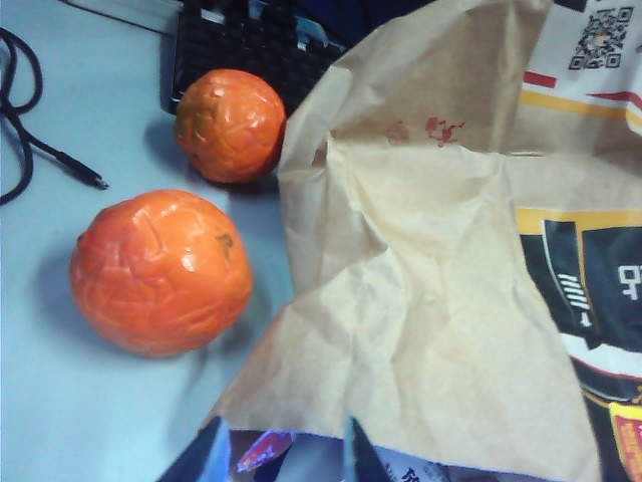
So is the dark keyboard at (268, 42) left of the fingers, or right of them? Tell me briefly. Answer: Left for the dark keyboard at (268, 42).
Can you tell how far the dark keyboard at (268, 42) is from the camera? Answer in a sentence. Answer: The camera is 43.2 centimeters from the dark keyboard at (268, 42).
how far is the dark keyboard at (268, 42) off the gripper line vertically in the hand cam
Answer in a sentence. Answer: Moving 3.5 centimeters up aligns it.
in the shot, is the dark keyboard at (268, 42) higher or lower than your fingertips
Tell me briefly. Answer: In the shot, the dark keyboard at (268, 42) appears higher than the fingertips.
